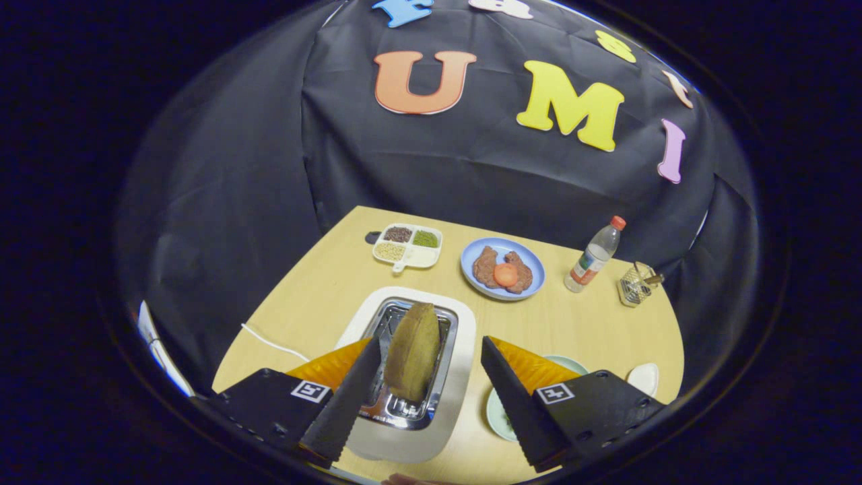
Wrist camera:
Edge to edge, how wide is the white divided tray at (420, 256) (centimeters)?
approximately 15.8 centimeters
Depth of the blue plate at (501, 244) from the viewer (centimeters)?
approximately 55.9 centimeters
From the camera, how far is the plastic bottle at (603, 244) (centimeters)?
approximately 36.7 centimeters
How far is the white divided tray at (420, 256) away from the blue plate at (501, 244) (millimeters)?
approximately 220 millimeters
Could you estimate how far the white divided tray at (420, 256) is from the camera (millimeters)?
approximately 493 millimeters
